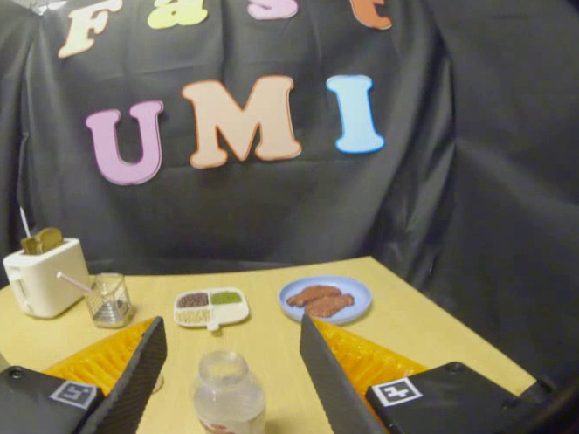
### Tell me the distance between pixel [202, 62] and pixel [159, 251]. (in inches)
The distance is about 29.9 inches.

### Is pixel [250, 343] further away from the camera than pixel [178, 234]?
No

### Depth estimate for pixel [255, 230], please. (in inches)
I'd say 35.4 inches.

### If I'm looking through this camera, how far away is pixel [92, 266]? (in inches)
Maybe 36.1 inches.

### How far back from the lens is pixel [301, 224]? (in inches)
The camera is 35.2 inches from pixel [301, 224].

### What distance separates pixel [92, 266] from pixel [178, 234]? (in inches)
Around 16.9 inches.

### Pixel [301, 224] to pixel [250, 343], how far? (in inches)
~20.3 inches

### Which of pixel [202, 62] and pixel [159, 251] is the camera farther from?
Pixel [159, 251] is further away.

